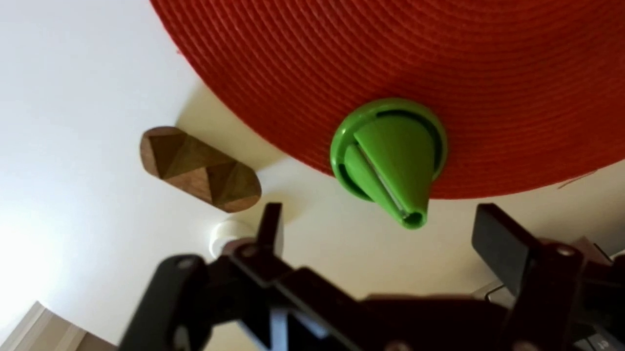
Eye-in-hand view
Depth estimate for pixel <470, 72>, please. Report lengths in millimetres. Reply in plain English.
It's about 203 mm away.
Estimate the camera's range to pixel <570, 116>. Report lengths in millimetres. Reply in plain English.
The camera is 218 mm from pixel <570, 116>.
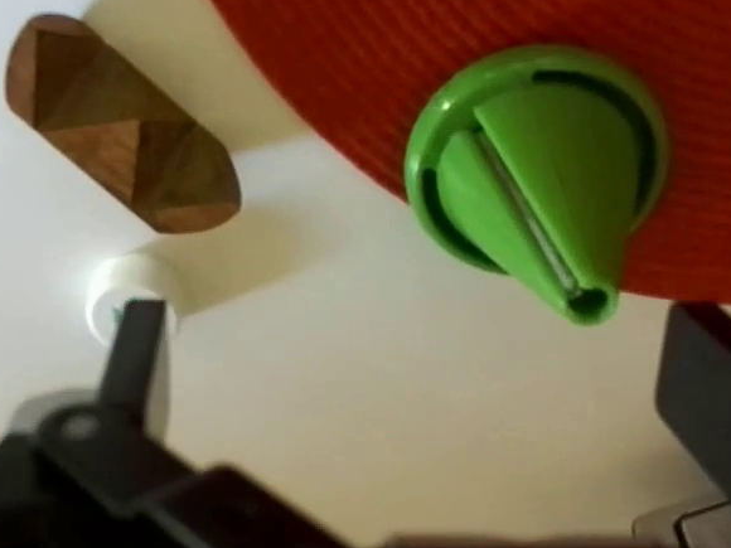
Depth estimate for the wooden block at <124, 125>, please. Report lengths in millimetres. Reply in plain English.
It's about 236 mm away.
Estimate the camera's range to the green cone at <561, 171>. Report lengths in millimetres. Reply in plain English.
The camera is 225 mm from the green cone at <561, 171>.
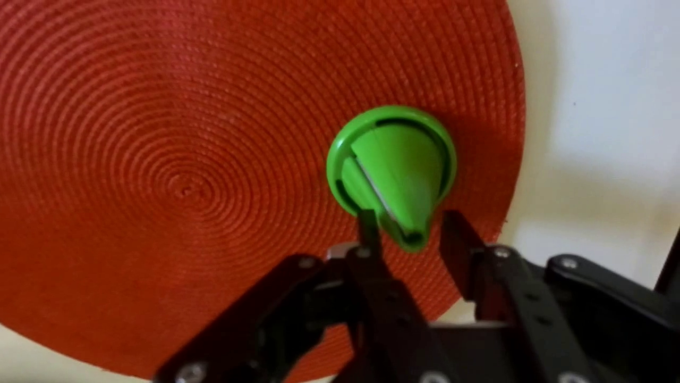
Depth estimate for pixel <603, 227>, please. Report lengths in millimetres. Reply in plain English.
It's about 254 mm away.
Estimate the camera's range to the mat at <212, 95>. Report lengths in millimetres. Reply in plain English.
The camera is 201 mm from the mat at <212, 95>.
